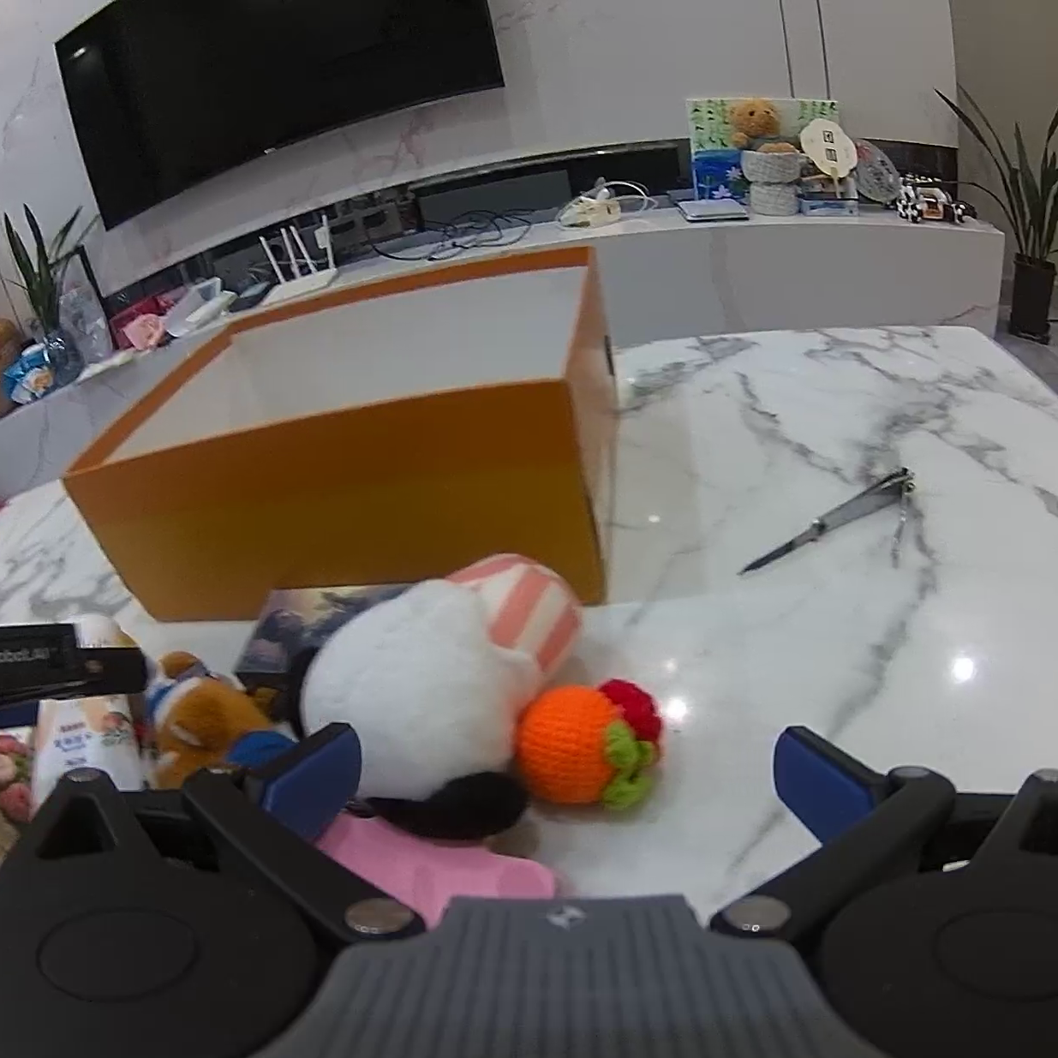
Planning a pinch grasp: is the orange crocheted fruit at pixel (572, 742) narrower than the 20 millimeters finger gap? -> no
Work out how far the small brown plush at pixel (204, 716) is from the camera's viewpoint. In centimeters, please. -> around 19 centimeters
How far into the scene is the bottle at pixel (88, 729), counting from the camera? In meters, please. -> around 0.21 meters
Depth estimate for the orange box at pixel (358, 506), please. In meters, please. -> around 0.27 meters
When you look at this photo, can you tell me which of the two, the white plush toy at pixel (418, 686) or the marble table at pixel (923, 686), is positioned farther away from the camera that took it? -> the marble table
